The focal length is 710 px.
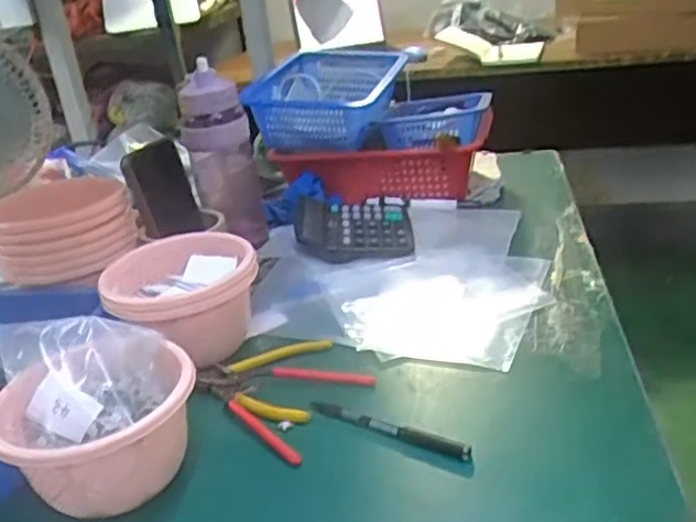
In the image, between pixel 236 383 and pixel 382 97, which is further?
pixel 382 97

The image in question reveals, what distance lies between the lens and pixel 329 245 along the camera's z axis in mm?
858

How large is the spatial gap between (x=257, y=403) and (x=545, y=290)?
340mm

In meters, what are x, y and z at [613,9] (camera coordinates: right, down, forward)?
(0.748, -0.707, 1.985)

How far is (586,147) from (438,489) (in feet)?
7.313

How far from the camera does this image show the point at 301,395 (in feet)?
2.068

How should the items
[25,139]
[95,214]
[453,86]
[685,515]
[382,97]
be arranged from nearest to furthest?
[685,515] < [95,214] < [25,139] < [382,97] < [453,86]

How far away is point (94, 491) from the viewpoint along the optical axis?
1.645ft

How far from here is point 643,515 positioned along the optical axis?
491 millimetres

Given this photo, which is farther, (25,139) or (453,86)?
(453,86)

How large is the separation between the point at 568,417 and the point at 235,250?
14.75 inches

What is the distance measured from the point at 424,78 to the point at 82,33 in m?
1.200

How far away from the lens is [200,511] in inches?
20.89

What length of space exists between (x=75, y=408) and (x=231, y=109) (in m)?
0.417

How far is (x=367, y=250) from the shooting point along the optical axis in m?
0.862

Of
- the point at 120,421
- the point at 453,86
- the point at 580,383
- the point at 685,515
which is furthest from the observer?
the point at 453,86

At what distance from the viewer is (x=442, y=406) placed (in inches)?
23.15

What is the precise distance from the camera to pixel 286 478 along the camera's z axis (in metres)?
0.549

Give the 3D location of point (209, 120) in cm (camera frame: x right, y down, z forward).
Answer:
(-16.5, -16.8, 84.5)

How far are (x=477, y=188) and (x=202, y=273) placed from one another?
46.3 centimetres

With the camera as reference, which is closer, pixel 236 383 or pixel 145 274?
pixel 236 383

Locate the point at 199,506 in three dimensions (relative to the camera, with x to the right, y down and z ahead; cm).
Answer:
(-11.2, 18.5, 53.3)

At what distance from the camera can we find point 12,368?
561mm
